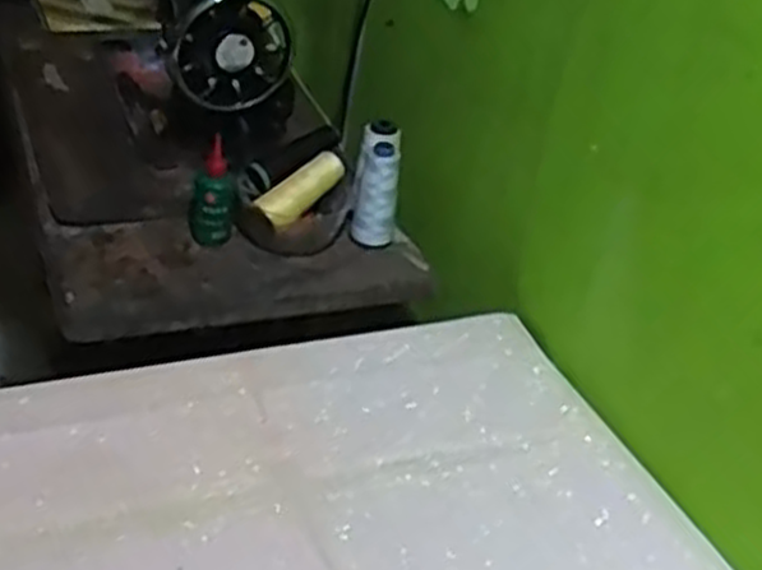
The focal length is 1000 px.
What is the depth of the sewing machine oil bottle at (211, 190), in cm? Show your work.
Endpoints: (218, 133), (210, 246)
Physical size ≈ 11.8 cm
Apparent size = sqrt((218 - 210)^2 + (246 - 133)^2) = 113 px
Distance from the camera = focal length * physical size / apparent size = 1000 * 11.8 / 113 = 104.4 cm
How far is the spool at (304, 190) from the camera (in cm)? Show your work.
Endpoints: (265, 217), (342, 162)
Physical size ≈ 10.0 cm
Apparent size = sqrt((342 - 265)^2 + (217 - 162)^2) = 95 px
Distance from the camera = focal length * physical size / apparent size = 1000 * 10.0 / 95 = 105.3 cm
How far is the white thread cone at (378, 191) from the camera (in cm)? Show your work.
Endpoints: (382, 120), (371, 248)
Physical size ≈ 14.0 cm
Apparent size = sqrt((382 - 371)^2 + (248 - 120)^2) = 128 px
Distance from the camera = focal length * physical size / apparent size = 1000 * 14.0 / 128 = 109.4 cm
